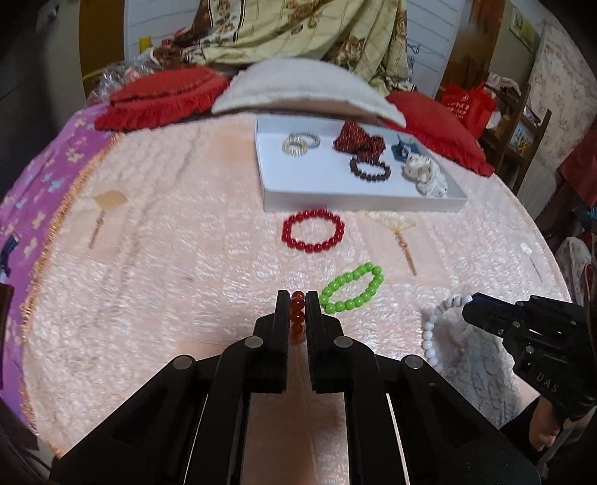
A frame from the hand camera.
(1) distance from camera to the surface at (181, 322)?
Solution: 16.8cm
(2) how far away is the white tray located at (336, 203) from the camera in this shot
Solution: 26.3cm
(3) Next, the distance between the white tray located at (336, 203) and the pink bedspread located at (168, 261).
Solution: 19.4cm
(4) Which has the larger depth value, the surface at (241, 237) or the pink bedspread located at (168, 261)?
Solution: the surface at (241, 237)
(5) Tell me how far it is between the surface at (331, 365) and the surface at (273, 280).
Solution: 13.9cm
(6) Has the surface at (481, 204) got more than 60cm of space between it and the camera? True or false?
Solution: false
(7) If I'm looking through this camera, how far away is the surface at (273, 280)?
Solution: 20.7cm
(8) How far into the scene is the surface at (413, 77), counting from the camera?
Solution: 92.0cm
